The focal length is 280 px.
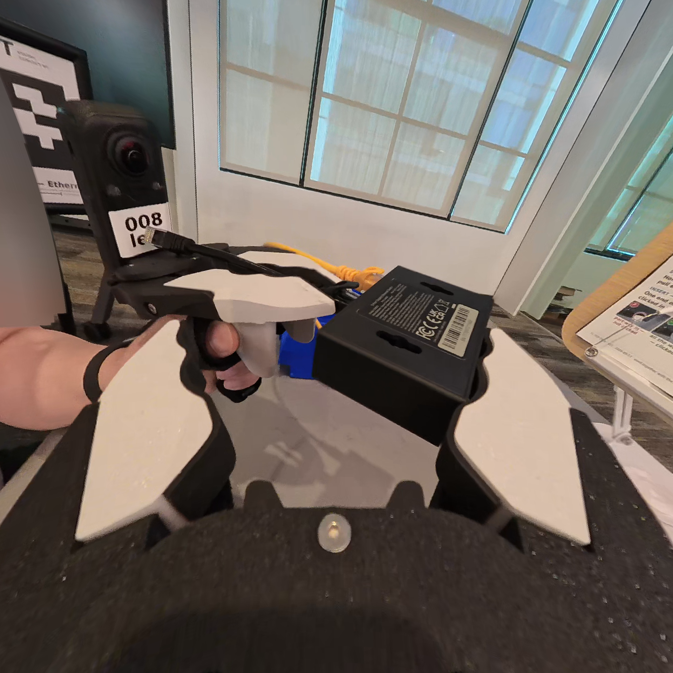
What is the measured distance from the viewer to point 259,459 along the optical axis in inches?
11.40

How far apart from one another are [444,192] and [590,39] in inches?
60.90

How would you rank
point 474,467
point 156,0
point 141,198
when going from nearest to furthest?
1. point 474,467
2. point 141,198
3. point 156,0

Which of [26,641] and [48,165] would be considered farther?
[48,165]

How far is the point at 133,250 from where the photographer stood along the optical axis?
188 mm

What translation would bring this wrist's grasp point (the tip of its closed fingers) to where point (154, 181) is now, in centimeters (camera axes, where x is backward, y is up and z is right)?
(-3.5, 8.8, -11.4)

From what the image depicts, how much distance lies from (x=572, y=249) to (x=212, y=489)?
3.91 m

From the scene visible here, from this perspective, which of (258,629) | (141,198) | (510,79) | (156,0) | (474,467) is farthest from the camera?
(510,79)

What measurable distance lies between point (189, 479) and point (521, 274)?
148.33 inches

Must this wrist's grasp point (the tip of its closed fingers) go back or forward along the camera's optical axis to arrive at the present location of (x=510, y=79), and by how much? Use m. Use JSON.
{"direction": "forward", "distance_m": 2.288}

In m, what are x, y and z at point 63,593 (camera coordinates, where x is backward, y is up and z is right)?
(-0.044, -0.040, -0.043)

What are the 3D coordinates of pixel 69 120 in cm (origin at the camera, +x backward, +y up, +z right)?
(-13.9, 10.7, -13.2)

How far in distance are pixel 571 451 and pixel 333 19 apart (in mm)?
3115

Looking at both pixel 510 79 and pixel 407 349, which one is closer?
pixel 407 349

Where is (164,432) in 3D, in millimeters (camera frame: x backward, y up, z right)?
(-69, -24, -42)

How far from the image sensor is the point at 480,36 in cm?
225.4

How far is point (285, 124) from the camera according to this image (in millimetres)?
2372

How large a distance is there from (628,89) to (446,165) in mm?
1422

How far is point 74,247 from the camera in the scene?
2251mm

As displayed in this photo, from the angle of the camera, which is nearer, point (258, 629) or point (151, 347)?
point (258, 629)

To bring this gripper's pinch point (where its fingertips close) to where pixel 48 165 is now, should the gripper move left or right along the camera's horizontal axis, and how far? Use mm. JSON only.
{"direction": "left", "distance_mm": 600}

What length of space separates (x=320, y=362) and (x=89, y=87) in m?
0.89

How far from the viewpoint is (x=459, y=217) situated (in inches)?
117.59

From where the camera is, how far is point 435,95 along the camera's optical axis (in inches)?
95.06

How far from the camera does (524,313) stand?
3389 millimetres

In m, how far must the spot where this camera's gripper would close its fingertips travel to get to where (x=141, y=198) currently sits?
0.15

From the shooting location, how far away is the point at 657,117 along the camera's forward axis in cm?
235.9
